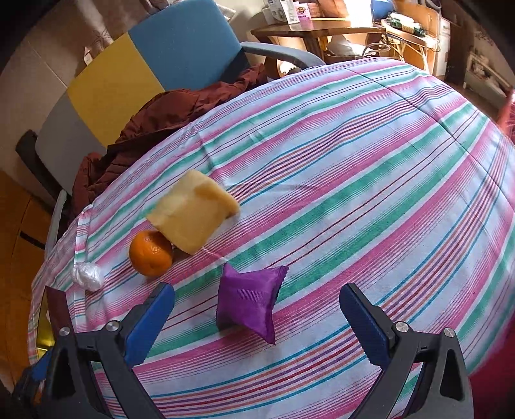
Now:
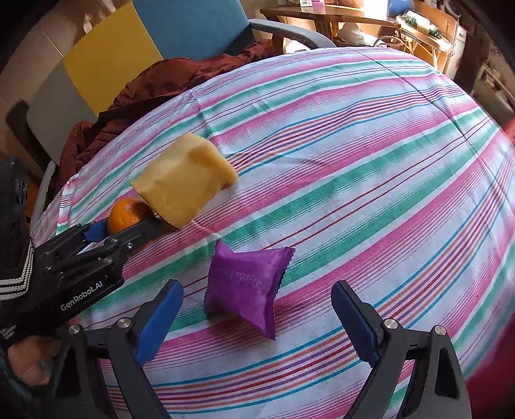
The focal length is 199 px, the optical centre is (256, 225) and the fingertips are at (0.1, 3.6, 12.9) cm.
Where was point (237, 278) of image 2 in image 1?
[241, 295]
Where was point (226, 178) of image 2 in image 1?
[229, 208]
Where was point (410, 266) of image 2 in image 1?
[400, 272]
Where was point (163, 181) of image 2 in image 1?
[174, 215]
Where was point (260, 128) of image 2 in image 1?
[256, 159]
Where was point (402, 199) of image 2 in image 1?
[390, 212]
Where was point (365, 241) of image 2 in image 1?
[354, 255]
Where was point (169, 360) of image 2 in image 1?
[186, 370]
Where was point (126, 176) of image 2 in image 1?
[140, 208]
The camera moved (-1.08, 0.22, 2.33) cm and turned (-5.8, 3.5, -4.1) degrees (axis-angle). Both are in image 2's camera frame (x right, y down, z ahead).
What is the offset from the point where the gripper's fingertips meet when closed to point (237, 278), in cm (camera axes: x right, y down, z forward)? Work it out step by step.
In image 1: (241, 295)
Lens distortion: small
Without the rotation = (241, 295) rotated by (5.8, -3.5, 4.1) degrees = (225, 272)
Parallax in x = 225 - 237 = -12 px
Pixels from centre = 225 - 256 = -31 px
Depth = (focal length * move right - pixels from centre * move ahead) / parallax = (199 * (-1.08) - (-31) * 2.33) / (-12) = (-214.92 - (-72.23)) / (-12) = -142.69 / (-12) = 11.9 cm
Right of the camera = (x - centre x) * depth / focal length = (237 - 256) * 11.9 / 199 = -1.1 cm
Down from the camera = (y - centre y) * depth / focal length = (278 - 225) * 11.9 / 199 = 3.2 cm
From the fingertips = (right, down, depth) - fingertips = (-1.1, 3.2, 11.9) - (0.1, 3.6, 12.9) = (-1.2, -0.4, -1.0) cm
Between the fingers? yes
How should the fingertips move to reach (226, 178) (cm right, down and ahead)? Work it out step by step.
In image 1: (229, 208)
Lens distortion: small
Without the rotation = (229, 208) rotated by (5.8, -3.5, 4.1) degrees = (218, 185)
Parallax in x = 218 - 226 = -8 px, too small to triangulate
Depth ≈ 16.5 cm
Right of the camera ≈ -2.6 cm
Down from the camera ≈ -4.1 cm
From the fingertips = (right, down, depth) - fingertips = (-2.6, -4.1, 16.5) - (0.1, 3.6, 12.9) = (-2.7, -7.7, 3.6) cm
Between the fingers? no
